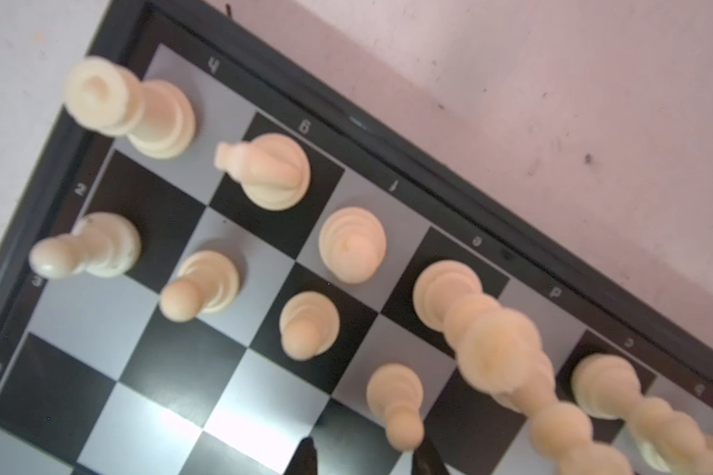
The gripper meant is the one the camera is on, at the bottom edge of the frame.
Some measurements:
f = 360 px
Prompt: How far away along the pointing direction is the white pawn from the gripper fingertips? [cm] Number only.
Response: 0.8

Prompt: How far is the white pawn displaced vertically from the end effector's aim, in the end effector frame? [cm] Number only. Count down as positive.
Response: -1.2

Prompt: sideways move needed to align with the white pawn? [cm] Number only. Use signs: + is right.
Response: +1.0

